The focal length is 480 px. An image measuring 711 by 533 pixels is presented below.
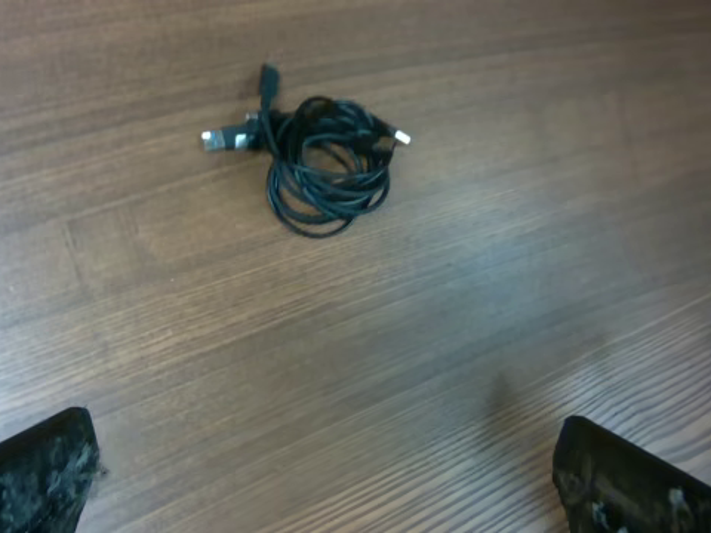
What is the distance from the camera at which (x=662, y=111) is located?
486 millimetres

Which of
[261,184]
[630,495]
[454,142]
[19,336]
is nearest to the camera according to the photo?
[630,495]

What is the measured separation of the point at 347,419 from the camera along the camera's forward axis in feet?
1.10

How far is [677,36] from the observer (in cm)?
50.3

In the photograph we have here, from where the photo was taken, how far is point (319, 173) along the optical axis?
0.31 m

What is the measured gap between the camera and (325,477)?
1.070 ft

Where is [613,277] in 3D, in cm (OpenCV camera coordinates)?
(23.2, 1.0, 44.3)

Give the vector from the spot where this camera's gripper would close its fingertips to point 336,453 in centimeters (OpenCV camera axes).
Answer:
(-0.7, 9.5, 23.6)

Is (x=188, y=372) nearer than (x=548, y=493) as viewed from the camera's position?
Yes

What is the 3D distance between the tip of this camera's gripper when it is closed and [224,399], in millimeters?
230

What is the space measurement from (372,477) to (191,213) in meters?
0.22

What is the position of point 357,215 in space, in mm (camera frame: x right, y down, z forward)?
(1, -37, 345)

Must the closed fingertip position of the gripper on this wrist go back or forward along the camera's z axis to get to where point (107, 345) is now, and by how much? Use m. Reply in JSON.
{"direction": "forward", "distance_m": 0.186}

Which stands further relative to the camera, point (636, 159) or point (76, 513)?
point (636, 159)

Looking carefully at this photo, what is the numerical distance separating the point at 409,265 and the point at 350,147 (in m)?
0.10

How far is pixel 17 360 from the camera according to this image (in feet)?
0.86

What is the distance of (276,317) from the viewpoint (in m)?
0.32

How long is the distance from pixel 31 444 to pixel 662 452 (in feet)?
1.71

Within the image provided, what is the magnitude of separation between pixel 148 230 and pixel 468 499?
11.93 inches

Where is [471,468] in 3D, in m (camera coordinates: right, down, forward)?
(0.088, 0.155, 0.371)

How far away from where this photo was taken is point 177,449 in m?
0.29

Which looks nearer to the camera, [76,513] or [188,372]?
[76,513]

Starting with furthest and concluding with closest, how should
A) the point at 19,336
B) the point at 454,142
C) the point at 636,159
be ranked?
the point at 636,159
the point at 454,142
the point at 19,336

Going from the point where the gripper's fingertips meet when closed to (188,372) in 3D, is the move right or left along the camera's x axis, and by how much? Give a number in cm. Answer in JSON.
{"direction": "left", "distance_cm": 10.0}

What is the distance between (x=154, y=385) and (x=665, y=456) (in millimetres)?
450

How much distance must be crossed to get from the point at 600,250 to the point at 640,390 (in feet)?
0.43

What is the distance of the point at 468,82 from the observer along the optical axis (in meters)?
0.40
